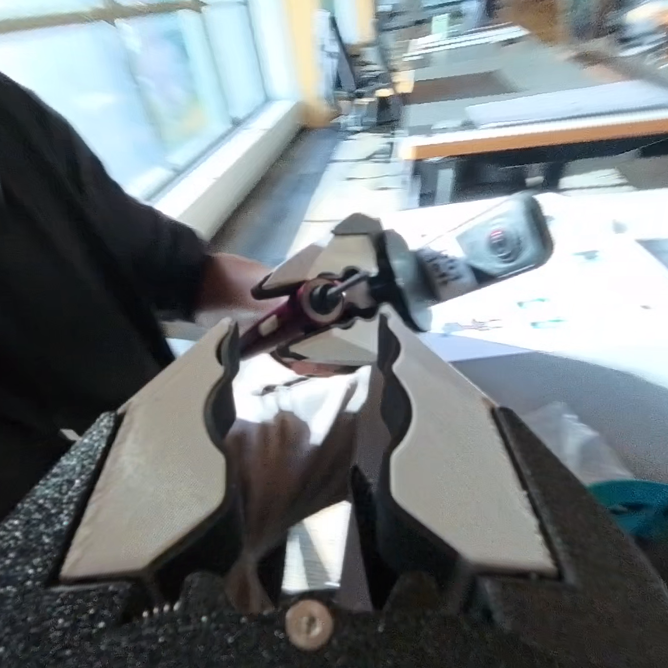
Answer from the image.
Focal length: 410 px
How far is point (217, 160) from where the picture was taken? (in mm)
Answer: I'd estimate 3031 millimeters.
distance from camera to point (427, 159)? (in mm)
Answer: 1160 millimeters or so.
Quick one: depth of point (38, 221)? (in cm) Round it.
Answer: That's 30 centimeters.
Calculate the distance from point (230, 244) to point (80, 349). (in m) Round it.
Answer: About 2.42 meters apart.
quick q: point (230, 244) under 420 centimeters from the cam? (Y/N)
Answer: Y
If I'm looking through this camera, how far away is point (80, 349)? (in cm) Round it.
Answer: Close to 32 centimeters.
